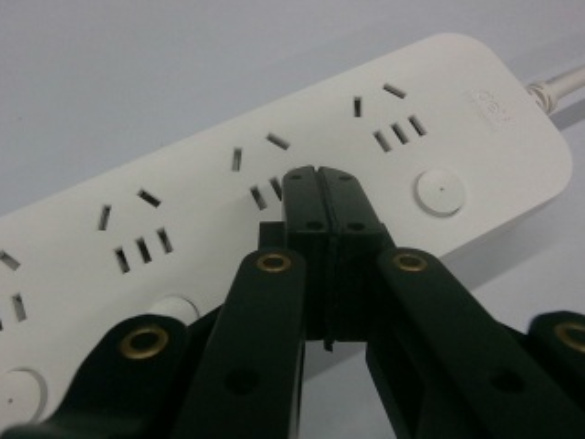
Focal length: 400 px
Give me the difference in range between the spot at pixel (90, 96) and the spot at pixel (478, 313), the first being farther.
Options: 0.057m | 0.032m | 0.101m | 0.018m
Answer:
0.101m
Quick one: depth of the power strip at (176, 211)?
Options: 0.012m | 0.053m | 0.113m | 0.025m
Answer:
0.113m
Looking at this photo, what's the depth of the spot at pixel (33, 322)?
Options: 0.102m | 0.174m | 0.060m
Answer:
0.102m
